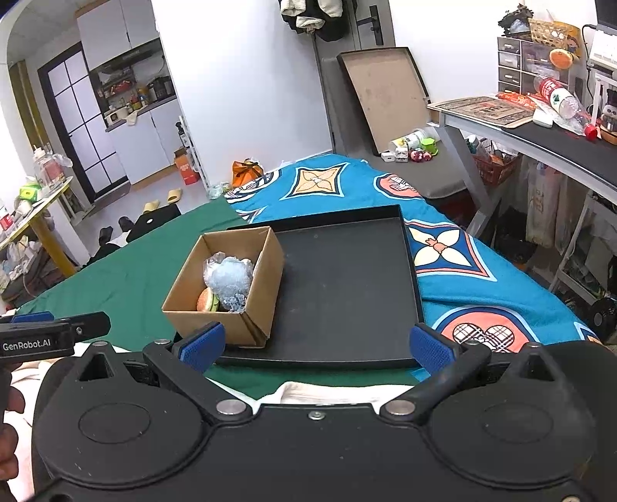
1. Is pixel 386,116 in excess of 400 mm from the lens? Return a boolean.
True
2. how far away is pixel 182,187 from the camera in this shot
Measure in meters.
Its depth is about 2.240 m.
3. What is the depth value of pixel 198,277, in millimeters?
About 503 mm from the camera.
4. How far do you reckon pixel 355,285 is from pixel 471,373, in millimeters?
About 434 mm apart.
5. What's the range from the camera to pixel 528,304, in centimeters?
The depth is 37.2 cm.
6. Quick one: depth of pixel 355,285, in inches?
It's about 19.7 in away.
